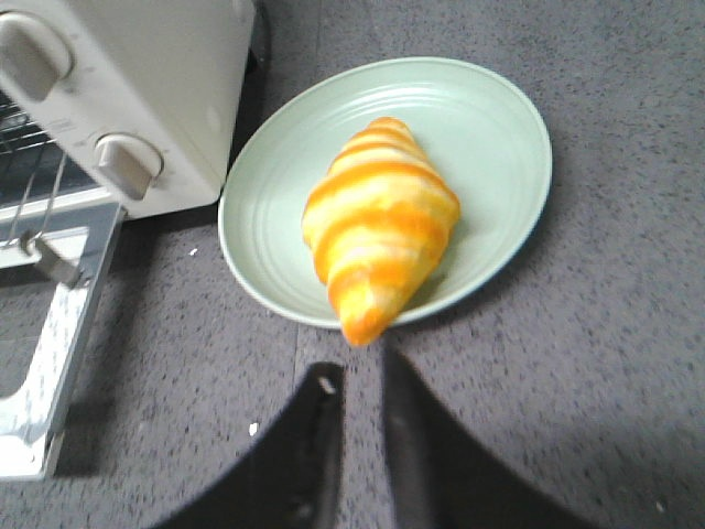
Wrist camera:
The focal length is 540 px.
<question>Is the white TOSHIBA oven right of the gripper or left of it? Tell me briefly.</question>
<answer>I'd say left.</answer>
<question>Is my end effector aligned on the plate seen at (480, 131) inside 5 centimeters?</question>
<answer>nope</answer>
<question>How far do I need to slide sideways to line up with the bread? Tell me briefly.</question>
<answer>For the bread: 1.1 centimeters to the right.</answer>
<question>Robot, how far up or down in your own frame do you need to shift to line up with the white TOSHIBA oven? Tell me briefly.</question>
<answer>Nudge it 4.9 centimeters up.</answer>
<question>How far is the plate beyond where the jaws currently end, along the gripper axis? Tell me briefly.</question>
<answer>23.9 centimeters.</answer>
